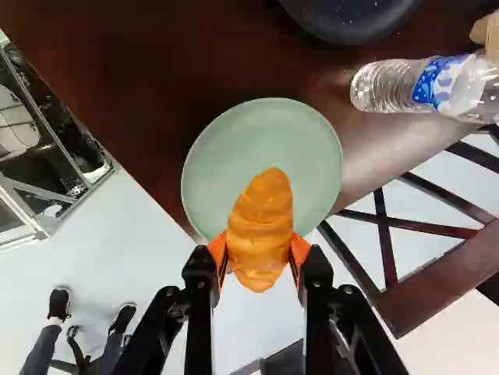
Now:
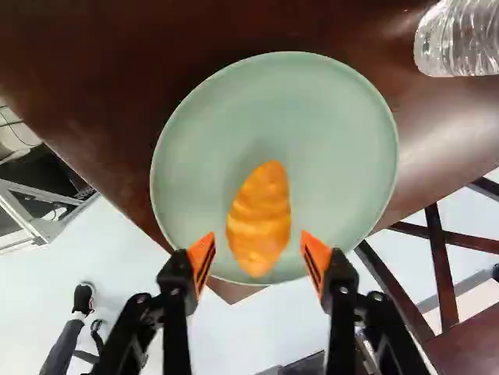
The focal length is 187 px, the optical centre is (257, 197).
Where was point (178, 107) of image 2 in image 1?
[205, 128]
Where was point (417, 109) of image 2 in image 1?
[354, 130]
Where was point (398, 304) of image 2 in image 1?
[354, 272]
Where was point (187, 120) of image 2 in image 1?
[208, 136]
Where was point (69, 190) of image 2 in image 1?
[61, 189]
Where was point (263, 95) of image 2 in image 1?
[257, 121]
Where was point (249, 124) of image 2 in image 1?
[247, 138]
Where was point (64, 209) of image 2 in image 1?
[59, 207]
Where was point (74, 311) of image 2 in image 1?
[50, 317]
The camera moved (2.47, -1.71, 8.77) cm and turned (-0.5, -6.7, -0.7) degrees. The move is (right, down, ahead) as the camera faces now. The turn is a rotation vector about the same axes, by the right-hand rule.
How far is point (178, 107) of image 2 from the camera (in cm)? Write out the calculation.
Match in image 1: (205, 128)
Lens distortion: small
With the camera's turn undone = (205, 128) rotated by (0.5, 6.7, 0.7) degrees = (229, 127)
Disparity in x = 229 - 178 = 51 px
Pixels from centre = 229 - 257 = -28 px
Depth = (focal length * move right - pixels from centre * move ahead) / disparity = (187 * 2.47 - (-28) * 8.77) / 51 = (461.89 - (-245.56)) / 51 = 707.45 / 51 = 13.9 cm
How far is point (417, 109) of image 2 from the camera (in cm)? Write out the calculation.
Match in image 1: (354, 130)
Lens distortion: too large to triangulate
Estimated depth ~ 18.8 cm
